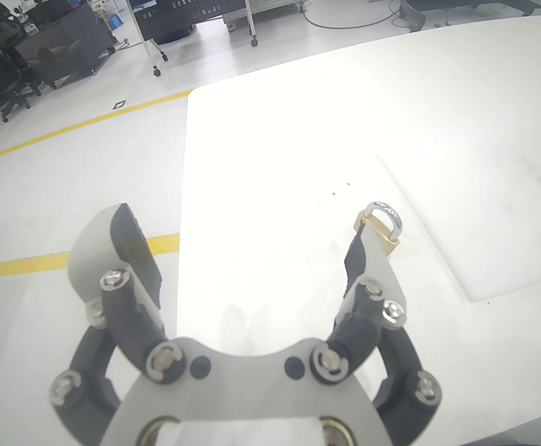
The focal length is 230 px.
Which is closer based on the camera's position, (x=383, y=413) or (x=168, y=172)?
(x=383, y=413)

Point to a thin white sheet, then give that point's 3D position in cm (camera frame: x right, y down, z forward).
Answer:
(477,229), at (21.3, 0.7, 23.8)

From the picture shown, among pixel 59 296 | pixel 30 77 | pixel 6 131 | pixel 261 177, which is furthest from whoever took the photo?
pixel 30 77

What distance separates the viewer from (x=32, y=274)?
115.0 cm

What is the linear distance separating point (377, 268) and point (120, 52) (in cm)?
453.9

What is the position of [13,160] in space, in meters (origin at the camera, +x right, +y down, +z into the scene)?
(-2.587, -0.619, 1.888)

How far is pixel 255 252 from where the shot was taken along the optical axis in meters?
0.265

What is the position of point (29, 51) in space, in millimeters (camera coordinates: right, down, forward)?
(-3062, -2194, 2261)

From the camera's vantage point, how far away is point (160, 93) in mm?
2047

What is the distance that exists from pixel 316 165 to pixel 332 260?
0.135 m

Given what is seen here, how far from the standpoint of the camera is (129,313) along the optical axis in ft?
0.223

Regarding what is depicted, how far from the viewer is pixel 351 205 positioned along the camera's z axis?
0.898 ft

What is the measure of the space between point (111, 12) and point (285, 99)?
19.745 feet

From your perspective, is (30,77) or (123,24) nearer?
(30,77)

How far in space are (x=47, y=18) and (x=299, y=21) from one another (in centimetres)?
321.8

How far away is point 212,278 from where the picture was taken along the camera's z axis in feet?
0.845

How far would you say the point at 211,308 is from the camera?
0.241 m

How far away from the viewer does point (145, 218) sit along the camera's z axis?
1.234 metres

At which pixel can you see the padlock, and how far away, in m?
(382, 229), 0.227 m
